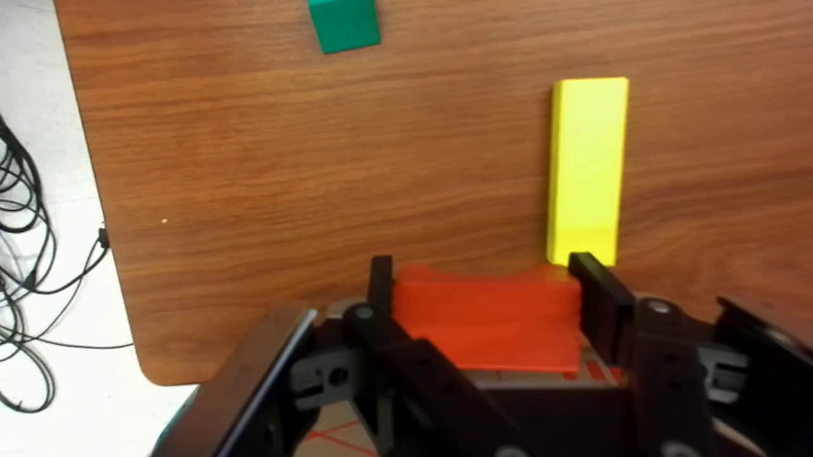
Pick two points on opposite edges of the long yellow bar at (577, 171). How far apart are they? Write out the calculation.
Actual span ≈ 3.3 cm
Edges: (549, 170), (622, 173)
Span in pixels = √((622 - 549)² + (173 - 170)²) = 73 px
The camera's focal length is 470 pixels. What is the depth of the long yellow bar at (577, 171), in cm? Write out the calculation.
Depth = focal length · actual span / span in pixels = 470 · 3.3 / 73 = 21.2 cm
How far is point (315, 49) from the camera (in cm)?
23.5
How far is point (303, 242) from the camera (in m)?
0.26
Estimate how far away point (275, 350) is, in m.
0.10
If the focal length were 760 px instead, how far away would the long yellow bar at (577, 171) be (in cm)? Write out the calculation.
Depth = focal length · actual span / span in pixels = 760 · 3.3 / 73 = 34.4 cm
